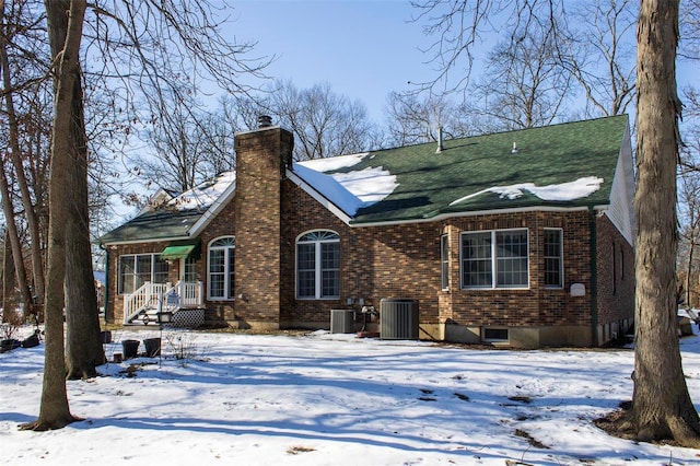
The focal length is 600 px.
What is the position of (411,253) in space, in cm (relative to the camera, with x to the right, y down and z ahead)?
(169, 55, 1644)

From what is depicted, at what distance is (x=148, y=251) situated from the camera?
21.6 m

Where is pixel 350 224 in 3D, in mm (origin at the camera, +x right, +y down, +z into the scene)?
(16, -234, 17125)

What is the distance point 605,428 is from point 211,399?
16.3 ft

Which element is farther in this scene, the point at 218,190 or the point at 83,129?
the point at 218,190

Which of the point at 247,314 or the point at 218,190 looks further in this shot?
the point at 218,190

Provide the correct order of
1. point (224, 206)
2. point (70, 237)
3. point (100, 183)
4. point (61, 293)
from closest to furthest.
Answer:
1. point (61, 293)
2. point (70, 237)
3. point (100, 183)
4. point (224, 206)

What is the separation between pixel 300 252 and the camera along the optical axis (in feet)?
60.5

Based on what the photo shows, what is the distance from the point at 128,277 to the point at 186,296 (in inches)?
146

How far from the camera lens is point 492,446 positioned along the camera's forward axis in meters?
6.26

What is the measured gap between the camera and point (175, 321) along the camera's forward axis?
19203mm

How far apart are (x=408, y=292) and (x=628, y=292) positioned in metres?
8.95

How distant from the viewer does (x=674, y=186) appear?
687 cm

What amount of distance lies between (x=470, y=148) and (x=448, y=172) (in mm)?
2113

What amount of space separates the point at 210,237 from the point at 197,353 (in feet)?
28.0

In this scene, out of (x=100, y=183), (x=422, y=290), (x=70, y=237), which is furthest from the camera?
(x=422, y=290)

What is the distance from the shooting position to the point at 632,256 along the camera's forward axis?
2239cm

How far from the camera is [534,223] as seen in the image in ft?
46.6

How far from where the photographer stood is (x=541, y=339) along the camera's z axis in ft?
46.0

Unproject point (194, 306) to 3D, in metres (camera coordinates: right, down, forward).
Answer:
(-5.11, 2.42, 19.70)

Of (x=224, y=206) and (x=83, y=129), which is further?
(x=224, y=206)

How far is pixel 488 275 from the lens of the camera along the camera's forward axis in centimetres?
1480

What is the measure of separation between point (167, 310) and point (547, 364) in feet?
42.2
